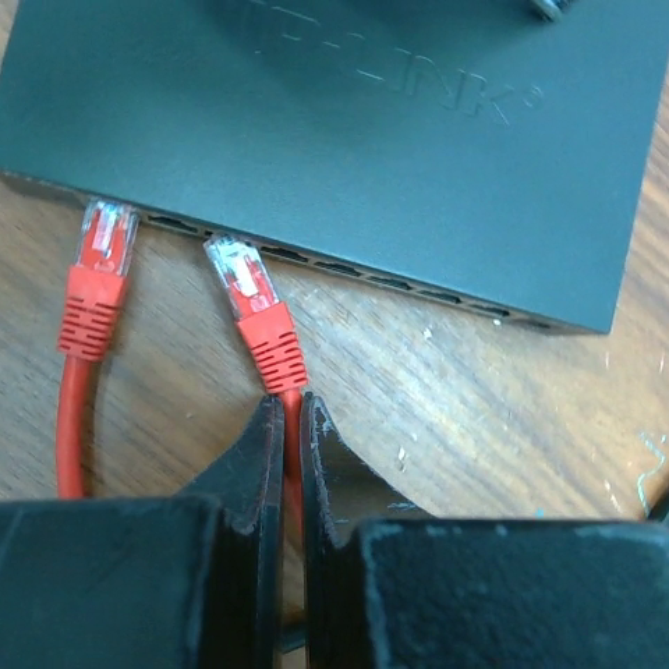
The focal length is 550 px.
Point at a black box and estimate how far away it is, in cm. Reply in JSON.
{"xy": [441, 149], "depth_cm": 13.5}
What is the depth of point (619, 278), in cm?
14.1
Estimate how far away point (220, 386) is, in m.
0.15
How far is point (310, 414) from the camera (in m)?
0.13
